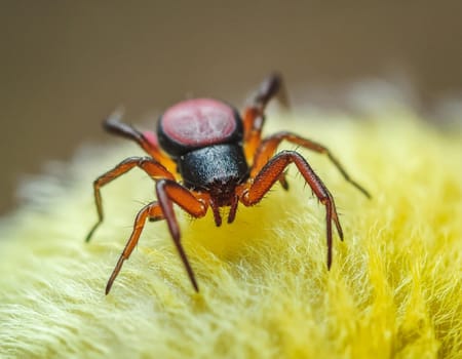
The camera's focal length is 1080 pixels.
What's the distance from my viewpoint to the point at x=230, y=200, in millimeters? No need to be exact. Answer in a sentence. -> The distance from the camera to the point at x=230, y=200 comes out to 48 mm.
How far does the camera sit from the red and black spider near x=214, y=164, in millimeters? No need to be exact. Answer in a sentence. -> Seen from the camera, the red and black spider near x=214, y=164 lies at a depth of 50 mm.
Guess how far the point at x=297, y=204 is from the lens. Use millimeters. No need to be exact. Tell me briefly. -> The point at x=297, y=204 sits 46 mm from the camera.
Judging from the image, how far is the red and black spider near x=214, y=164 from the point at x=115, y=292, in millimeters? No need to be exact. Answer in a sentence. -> distance from the red and black spider near x=214, y=164 to the point at x=115, y=292 is roughly 10 mm
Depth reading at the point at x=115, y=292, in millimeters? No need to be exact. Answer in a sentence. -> Looking through the camera, the point at x=115, y=292 is about 42 mm away.
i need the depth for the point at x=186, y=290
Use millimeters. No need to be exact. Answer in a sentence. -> Measured from the camera, the point at x=186, y=290 is 41 mm away.
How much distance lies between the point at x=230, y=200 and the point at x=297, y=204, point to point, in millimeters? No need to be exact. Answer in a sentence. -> The Euclidean distance from the point at x=230, y=200 to the point at x=297, y=204 measures 3 mm.
